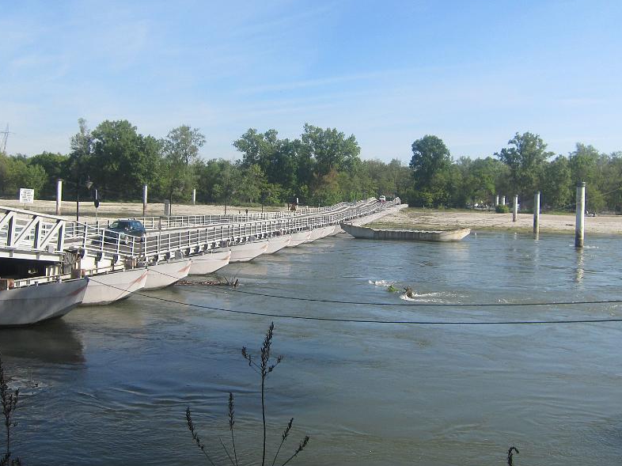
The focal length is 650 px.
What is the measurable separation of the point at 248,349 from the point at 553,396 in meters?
7.73

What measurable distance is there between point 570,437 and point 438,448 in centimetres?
263

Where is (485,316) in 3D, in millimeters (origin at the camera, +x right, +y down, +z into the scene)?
(6303, 3027, 23517)

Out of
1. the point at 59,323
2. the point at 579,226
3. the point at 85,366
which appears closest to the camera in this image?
the point at 85,366

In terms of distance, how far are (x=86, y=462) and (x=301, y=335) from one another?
9953 mm

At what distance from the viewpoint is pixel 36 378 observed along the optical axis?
47.7 ft

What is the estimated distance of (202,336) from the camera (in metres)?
19.3

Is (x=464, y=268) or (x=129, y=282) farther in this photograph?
(x=464, y=268)

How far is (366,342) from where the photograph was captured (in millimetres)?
18972

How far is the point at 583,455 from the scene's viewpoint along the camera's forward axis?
1116cm

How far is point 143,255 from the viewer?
26797 mm

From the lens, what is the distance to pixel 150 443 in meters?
11.1

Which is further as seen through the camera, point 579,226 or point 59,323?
point 579,226

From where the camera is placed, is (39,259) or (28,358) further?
(39,259)

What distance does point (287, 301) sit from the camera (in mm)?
26514

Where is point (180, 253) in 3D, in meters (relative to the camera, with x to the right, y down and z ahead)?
(-6.47, 1.02, 32.16)

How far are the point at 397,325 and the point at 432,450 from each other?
10.4m

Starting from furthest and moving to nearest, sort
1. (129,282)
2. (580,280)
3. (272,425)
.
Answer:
(580,280)
(129,282)
(272,425)

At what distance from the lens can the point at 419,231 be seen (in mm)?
63675

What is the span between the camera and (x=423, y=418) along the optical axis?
12750 millimetres

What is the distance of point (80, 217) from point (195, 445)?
173 ft

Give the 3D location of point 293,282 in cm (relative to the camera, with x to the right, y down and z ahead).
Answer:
(-89, 244, 3237)

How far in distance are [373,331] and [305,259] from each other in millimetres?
23003
